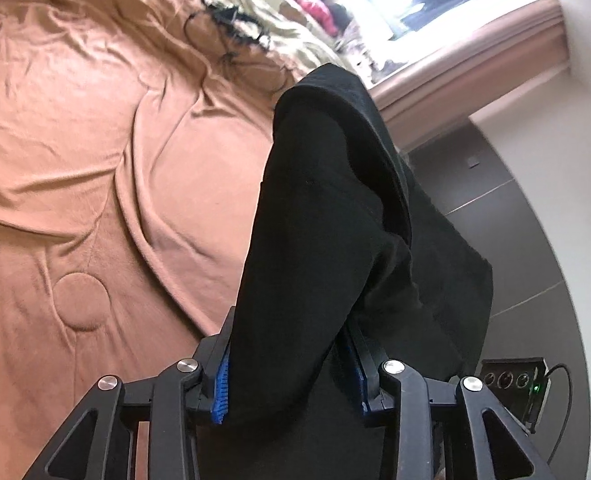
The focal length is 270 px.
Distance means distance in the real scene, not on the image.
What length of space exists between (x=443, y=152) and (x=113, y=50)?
1.970 meters

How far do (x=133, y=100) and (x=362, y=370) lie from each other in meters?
0.443

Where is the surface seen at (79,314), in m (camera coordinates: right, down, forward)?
(-0.184, 0.063, 0.175)

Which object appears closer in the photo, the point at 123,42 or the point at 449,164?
the point at 123,42

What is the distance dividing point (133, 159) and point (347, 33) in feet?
5.225

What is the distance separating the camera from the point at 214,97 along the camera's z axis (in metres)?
0.479

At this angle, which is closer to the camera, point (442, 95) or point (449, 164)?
point (442, 95)

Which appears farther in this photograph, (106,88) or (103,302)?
(106,88)

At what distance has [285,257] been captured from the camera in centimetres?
9.4

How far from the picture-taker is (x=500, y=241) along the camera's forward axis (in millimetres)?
1272

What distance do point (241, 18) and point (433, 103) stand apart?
142.2cm

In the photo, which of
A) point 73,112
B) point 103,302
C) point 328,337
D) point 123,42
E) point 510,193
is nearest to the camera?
point 328,337

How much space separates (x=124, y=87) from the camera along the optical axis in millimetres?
318

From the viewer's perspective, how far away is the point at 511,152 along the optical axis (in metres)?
1.333

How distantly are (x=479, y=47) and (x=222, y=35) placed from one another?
1.537 metres

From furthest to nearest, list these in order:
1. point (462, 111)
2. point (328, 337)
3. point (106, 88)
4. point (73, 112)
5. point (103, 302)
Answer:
point (462, 111)
point (106, 88)
point (73, 112)
point (103, 302)
point (328, 337)

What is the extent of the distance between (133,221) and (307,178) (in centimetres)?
23.3

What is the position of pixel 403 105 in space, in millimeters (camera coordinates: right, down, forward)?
(681, -843, 1489)

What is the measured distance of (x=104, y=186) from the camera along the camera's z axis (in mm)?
243

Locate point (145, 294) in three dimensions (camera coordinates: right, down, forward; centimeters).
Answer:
(-14.7, 5.4, 23.9)

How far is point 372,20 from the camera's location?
5.617ft

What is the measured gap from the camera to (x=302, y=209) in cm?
9.6

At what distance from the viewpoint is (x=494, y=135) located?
1.449 metres
